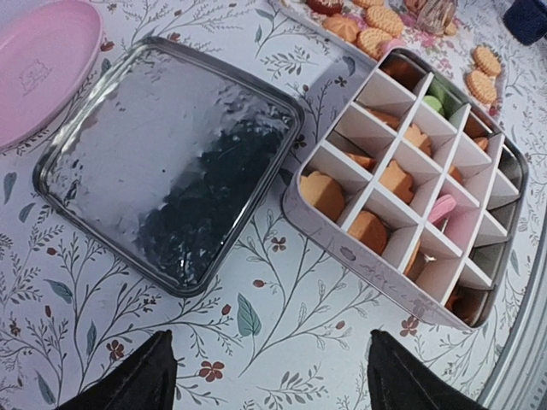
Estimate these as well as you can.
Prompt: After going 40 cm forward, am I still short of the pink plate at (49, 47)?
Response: No

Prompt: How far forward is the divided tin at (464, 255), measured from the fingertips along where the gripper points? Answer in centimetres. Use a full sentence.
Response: To be level with the divided tin at (464, 255), the gripper must still advance 8.1 cm.

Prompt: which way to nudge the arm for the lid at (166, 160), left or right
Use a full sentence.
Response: Compared with the jaws, the lid at (166, 160) is off to the left.

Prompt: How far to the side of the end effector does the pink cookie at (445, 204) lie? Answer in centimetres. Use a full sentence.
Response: In the left-right direction, the pink cookie at (445, 204) is displaced from the claw by 13.1 cm right.

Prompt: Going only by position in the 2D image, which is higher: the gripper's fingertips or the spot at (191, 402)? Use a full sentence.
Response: In the 2D image, the gripper's fingertips appear higher than the spot at (191, 402).

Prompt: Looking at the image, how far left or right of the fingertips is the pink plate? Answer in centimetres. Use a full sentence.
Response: The lateral offset of the pink plate from the gripper fingertips is 25.3 cm left.

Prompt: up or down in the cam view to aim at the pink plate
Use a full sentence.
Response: Aiming the end effector at the pink plate requires, in the camera image, a move up.

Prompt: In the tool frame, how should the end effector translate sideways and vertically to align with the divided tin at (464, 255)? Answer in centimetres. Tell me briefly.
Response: Shift 13.9 cm right and 2.5 cm down.

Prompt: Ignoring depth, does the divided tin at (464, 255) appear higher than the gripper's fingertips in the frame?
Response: Yes.

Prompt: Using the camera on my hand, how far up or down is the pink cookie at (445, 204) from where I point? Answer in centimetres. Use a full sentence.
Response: In gripper coordinates, the vertical delta from the gripper's pointing axis to the pink cookie at (445, 204) is 0.2 cm up.

